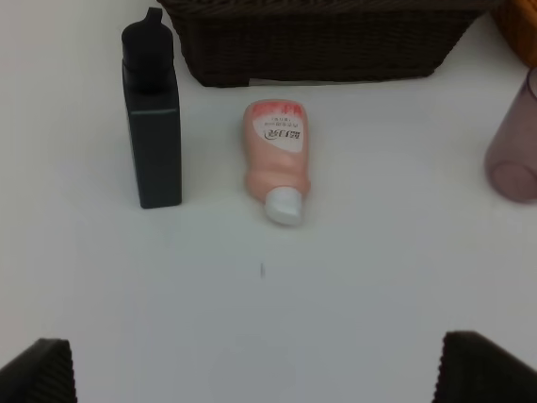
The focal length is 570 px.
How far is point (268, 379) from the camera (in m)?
0.375
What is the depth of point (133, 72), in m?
0.362
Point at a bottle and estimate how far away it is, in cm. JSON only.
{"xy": [153, 125], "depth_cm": 37.5}
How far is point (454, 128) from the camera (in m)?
0.522
